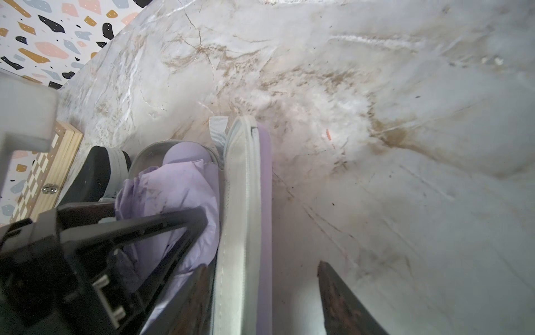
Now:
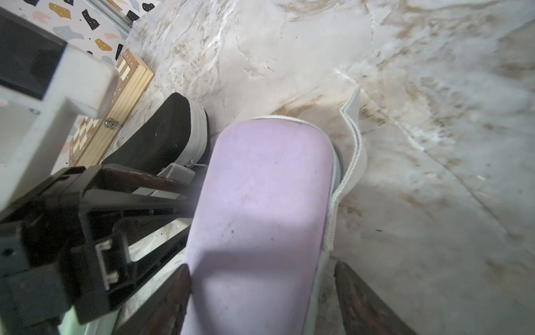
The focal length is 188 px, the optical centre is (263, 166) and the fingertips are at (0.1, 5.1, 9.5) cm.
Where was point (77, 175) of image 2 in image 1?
[30, 225]
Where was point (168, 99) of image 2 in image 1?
[89, 152]
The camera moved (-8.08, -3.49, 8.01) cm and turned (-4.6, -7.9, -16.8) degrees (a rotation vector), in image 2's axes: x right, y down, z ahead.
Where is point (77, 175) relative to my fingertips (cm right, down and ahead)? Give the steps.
In image 1: (30, 225)
Lens distortion: small, but non-square pixels can throw off triangulation
Depth ≈ 12.4 cm
Right of the camera = (x - centre x) · depth / focal length = (77 - 263) · 12.4 / 188 = -12.3 cm
Down from the camera = (y - centre y) · depth / focal length = (175 - 166) · 12.4 / 188 = 0.6 cm
Offset = (right, down, depth) - fingertips = (-12.3, 0.6, 12.4) - (0.1, 5.1, 9.5) = (-12.4, -4.5, 2.9) cm
Would closing now pinch that exact spot? no
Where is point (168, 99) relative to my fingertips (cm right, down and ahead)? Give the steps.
In image 1: (89, 152)
Lens distortion: small
Corrected for the turn = (89, 152) rotated by (4.6, 7.9, 16.8) degrees = (141, 97)
Shift in x = 141 - 168 = -27 px
Pixels from centre = 141 - 263 = -122 px
Depth = (focal length · move right - pixels from centre · move ahead) / shift = (188 · (-8.08) - (-122) · 8.01) / (-27) = (-1519.04 - (-977.22)) / (-27) = -541.82 / (-27) = 20.1 cm
Right of the camera ≈ -10.2 cm
Down from the camera ≈ -6.7 cm
Offset = (right, down, depth) - fingertips = (-10.2, -6.7, 20.1) - (0.1, 5.1, 9.5) = (-10.3, -11.8, 10.6) cm
Would closing now pinch that exact spot? no
